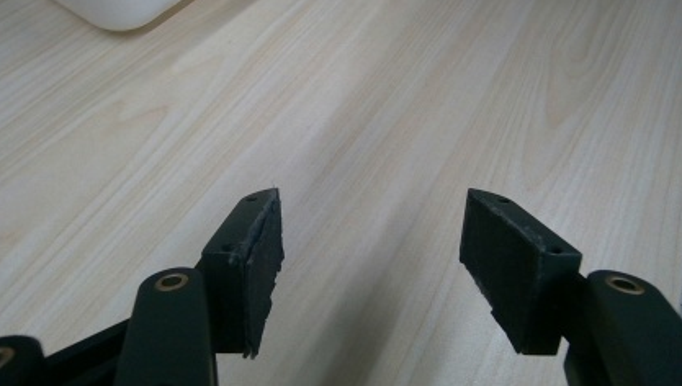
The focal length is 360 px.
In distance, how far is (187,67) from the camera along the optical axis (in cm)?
18.7

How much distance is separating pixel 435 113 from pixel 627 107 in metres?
0.103

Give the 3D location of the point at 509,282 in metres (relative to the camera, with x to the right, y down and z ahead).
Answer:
(0.036, 0.019, 0.075)

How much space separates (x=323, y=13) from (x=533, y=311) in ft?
0.645

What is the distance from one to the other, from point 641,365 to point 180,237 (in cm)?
14.5

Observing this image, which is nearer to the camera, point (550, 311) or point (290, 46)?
point (550, 311)

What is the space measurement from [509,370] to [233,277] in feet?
0.369

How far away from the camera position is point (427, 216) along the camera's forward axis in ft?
0.504

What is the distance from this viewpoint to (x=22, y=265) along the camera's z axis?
0.453 ft

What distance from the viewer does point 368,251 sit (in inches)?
5.74

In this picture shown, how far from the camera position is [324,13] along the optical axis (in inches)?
8.24

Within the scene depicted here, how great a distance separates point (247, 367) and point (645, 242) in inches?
6.73

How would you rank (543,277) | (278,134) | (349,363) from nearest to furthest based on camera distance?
(543,277)
(349,363)
(278,134)

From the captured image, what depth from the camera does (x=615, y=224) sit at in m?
0.155

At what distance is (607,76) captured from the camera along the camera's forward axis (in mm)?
195

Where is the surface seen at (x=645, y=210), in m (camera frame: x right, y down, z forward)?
(0.137, 0.008, 0.158)

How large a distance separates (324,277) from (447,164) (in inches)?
3.04

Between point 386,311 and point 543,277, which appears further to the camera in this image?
point 386,311

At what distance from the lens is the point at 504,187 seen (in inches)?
6.34

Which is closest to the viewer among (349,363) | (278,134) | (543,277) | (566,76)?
(543,277)

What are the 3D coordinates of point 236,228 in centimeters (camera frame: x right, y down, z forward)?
(-2.2, 0.8, 7.6)

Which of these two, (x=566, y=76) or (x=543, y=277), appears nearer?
(x=543, y=277)

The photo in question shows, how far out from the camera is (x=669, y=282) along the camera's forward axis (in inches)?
5.67
